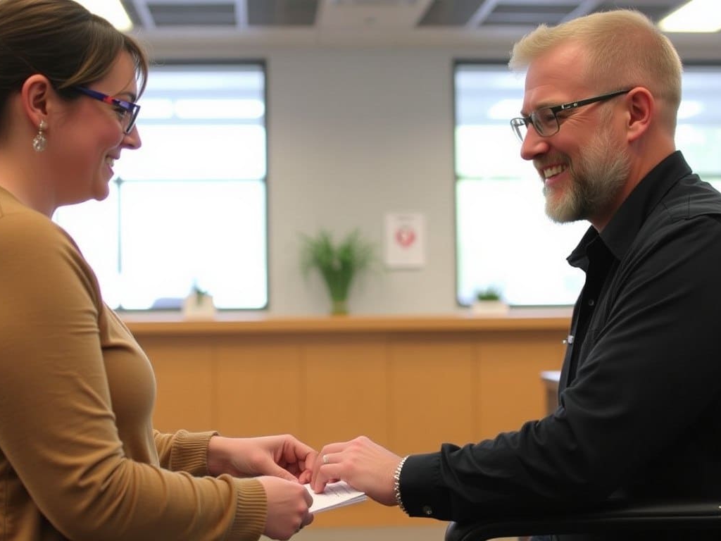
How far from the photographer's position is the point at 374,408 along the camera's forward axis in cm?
343

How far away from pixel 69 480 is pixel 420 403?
103 inches

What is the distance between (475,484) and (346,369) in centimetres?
229

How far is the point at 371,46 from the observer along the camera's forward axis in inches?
284

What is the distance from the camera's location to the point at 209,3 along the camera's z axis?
6.24 metres

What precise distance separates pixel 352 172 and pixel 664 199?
235 inches

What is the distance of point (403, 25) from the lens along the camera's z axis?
21.7 ft

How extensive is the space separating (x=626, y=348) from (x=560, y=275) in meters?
6.45

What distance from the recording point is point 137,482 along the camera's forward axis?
0.96 meters

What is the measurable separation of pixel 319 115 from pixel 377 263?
1349 millimetres

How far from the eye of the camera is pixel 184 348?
134 inches

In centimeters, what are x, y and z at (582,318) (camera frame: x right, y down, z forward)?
(37, 8, 144)

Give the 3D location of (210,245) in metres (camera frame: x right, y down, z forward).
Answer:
(-1.28, -0.21, 7.27)

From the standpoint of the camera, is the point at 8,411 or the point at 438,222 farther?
the point at 438,222

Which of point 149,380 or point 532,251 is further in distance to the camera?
point 532,251

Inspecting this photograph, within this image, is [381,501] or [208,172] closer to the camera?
[381,501]

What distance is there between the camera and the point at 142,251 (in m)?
7.22

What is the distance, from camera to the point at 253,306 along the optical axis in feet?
23.9

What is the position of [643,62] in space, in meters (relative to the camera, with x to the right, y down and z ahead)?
(0.46, -0.34, 1.40)

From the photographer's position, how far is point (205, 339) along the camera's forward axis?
3.41m

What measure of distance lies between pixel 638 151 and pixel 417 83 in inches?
238

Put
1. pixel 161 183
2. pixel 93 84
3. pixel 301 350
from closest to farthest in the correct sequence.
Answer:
pixel 93 84 < pixel 301 350 < pixel 161 183

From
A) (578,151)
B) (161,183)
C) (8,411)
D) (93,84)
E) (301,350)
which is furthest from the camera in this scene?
(161,183)
